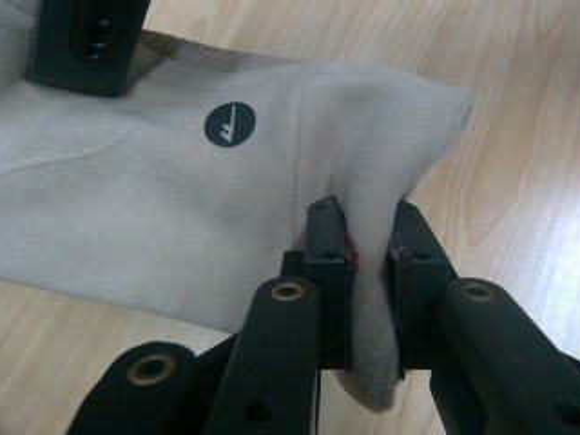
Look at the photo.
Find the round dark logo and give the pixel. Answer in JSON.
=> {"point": [231, 124]}
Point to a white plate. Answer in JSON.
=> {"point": null}
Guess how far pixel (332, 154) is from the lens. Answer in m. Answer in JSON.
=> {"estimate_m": 0.114}
